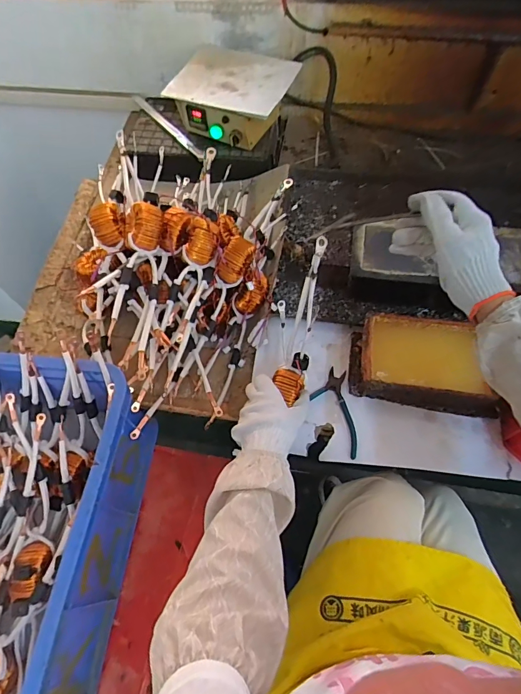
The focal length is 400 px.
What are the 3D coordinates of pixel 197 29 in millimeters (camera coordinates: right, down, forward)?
(-152, -761, 965)

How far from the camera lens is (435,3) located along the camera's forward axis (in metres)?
0.84

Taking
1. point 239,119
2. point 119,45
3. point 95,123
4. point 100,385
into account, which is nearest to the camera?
point 100,385

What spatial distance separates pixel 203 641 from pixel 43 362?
436mm

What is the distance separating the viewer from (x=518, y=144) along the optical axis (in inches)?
38.97

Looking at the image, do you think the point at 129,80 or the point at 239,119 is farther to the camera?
the point at 129,80

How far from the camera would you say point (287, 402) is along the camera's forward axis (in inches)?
23.10

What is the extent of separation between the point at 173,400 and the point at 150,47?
2.964ft

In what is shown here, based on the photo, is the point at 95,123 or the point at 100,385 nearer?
the point at 100,385

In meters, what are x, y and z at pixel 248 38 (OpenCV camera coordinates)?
(-0.029, -0.736, 0.959)

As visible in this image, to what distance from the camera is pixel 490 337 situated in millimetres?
401

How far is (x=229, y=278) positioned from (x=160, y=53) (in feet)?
2.38

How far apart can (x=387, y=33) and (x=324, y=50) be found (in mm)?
142

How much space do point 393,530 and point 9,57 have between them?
1.44 m

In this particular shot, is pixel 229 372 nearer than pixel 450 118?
Yes

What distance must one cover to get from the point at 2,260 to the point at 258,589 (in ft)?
4.71

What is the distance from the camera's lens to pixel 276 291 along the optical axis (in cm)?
79.4

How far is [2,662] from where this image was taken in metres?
0.54

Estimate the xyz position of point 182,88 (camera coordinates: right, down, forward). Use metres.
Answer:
(-0.174, -0.579, 0.902)

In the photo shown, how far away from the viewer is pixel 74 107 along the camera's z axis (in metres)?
1.18

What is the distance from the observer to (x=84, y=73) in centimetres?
108.2

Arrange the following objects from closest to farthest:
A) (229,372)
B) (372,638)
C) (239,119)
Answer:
(372,638)
(229,372)
(239,119)

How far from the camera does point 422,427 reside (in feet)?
2.09
